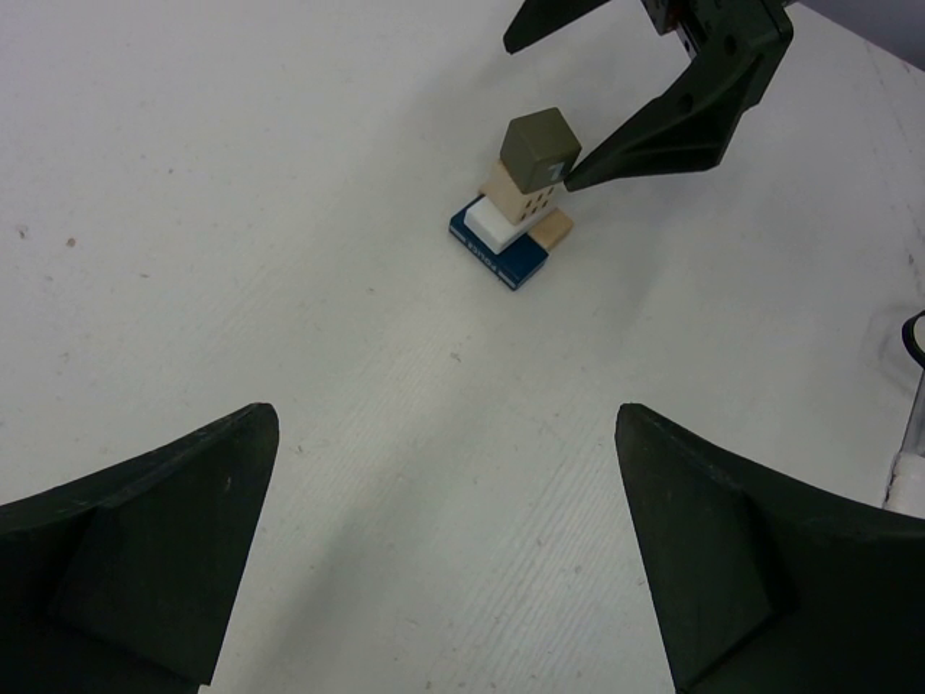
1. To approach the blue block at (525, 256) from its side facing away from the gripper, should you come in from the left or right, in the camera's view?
right
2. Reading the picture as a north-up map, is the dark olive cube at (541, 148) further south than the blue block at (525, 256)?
no
